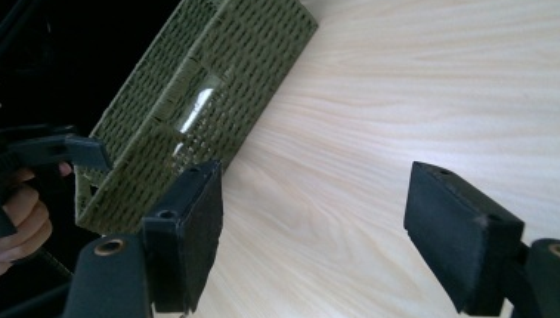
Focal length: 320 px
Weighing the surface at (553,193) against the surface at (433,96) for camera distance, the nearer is the surface at (553,193).
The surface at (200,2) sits 60.0 centimetres from the camera.
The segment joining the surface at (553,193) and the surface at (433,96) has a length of 11.4 centimetres.
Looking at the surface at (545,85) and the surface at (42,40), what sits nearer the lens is the surface at (545,85).
